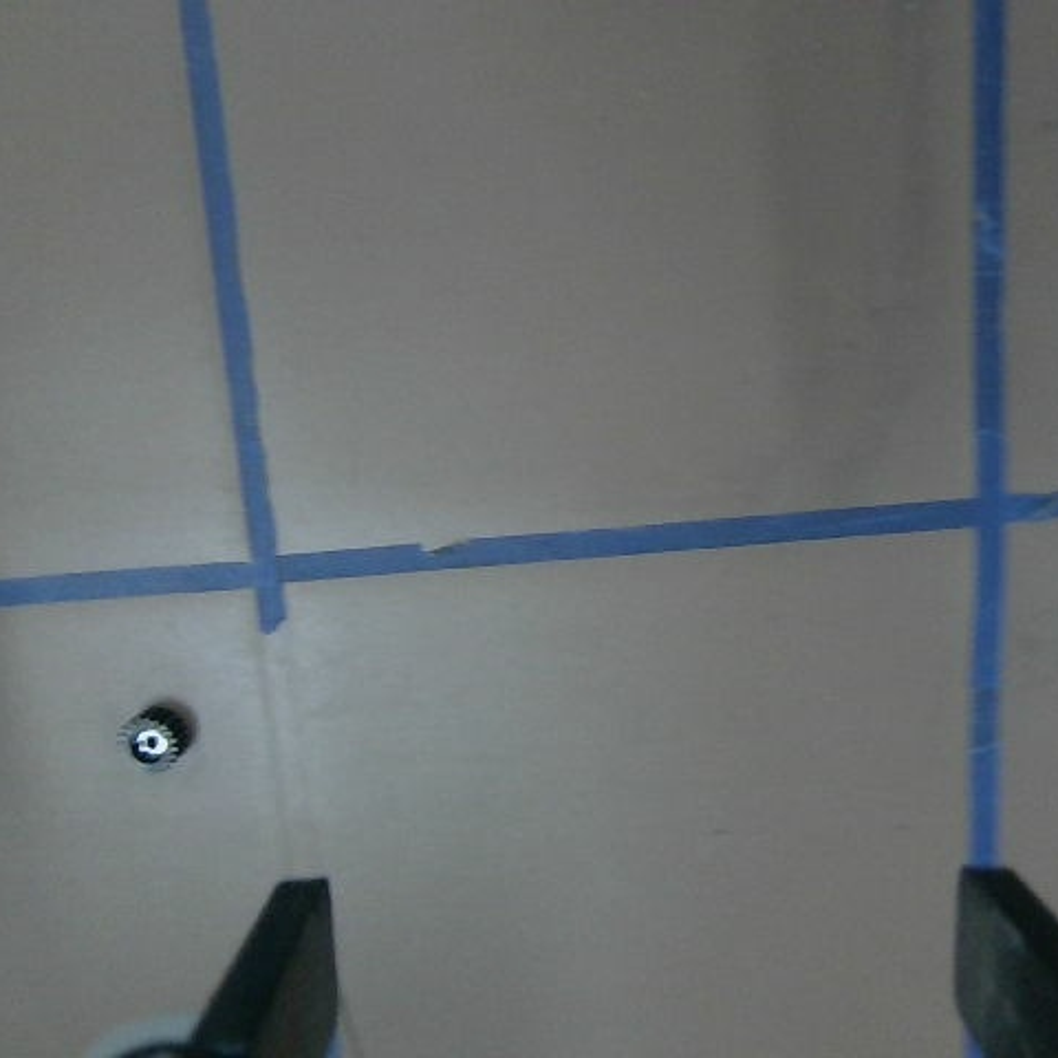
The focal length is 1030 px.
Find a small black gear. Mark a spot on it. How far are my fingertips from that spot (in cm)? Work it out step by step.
Where the fingertips would meet: pixel (637, 898), depth ≈ 16.0 cm
Small black gear: pixel (153, 737), depth ≈ 36.6 cm
Forward = object depth − fingertip depth = 36.6 − 16.0 = 20.6 cm
Right of the fingertips ≈ -15.8 cm
Down from the fingertips ≈ 1.7 cm
Distance = √(forward² + right² + down²) = √(20.6² + (-15.8)² + 1.7²) = 26.0 cm
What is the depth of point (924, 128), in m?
0.32
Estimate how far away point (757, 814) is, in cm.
36.9
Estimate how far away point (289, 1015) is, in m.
0.12
